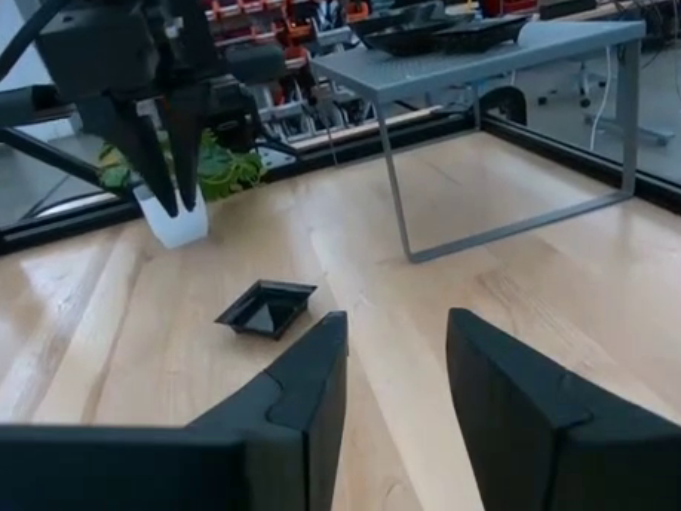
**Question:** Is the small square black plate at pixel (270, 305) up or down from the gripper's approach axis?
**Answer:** down

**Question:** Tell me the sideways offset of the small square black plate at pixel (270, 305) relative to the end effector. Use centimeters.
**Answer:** left 7.2 cm

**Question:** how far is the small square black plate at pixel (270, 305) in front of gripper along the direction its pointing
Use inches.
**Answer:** 10.0 in

